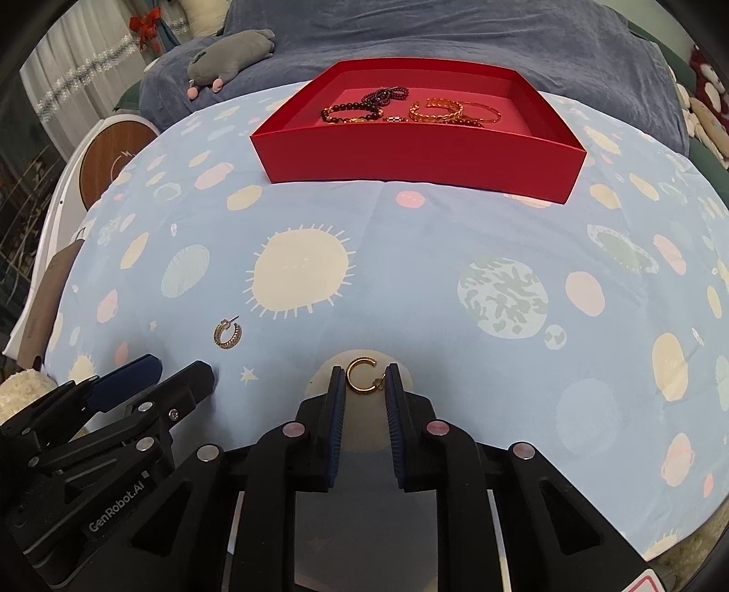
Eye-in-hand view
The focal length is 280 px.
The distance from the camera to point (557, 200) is 162 millimeters.
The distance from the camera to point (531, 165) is 147 millimeters.
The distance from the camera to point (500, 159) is 151 millimeters.
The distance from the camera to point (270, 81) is 687 millimeters.
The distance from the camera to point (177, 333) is 153 millimeters.
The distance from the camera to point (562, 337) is 120 millimeters.
